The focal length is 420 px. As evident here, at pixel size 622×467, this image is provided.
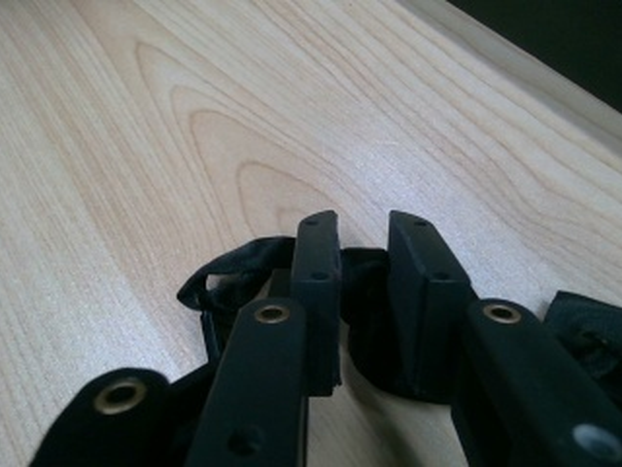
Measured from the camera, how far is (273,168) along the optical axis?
0.131 metres

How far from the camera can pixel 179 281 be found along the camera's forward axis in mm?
117

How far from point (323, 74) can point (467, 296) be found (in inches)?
4.07

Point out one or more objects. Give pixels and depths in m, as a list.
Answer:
- desk (63,146): 0.144 m

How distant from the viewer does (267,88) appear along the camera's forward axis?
146mm

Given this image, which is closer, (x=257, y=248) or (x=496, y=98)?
(x=257, y=248)

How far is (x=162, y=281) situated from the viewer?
118mm

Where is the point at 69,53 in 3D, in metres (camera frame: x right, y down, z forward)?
(-0.093, -0.070, 0.166)

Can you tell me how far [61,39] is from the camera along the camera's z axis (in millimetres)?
170

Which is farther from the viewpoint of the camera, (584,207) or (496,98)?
(496,98)

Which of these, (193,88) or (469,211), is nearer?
(469,211)

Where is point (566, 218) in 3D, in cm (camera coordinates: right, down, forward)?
(7.1, -0.4, 11.3)

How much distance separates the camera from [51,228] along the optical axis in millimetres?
130

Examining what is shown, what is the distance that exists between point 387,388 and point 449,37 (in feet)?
0.402

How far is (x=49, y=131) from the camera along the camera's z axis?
0.486 feet

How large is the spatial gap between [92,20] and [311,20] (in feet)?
0.295

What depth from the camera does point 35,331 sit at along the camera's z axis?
115 mm

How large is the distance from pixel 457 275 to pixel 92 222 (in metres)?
0.108
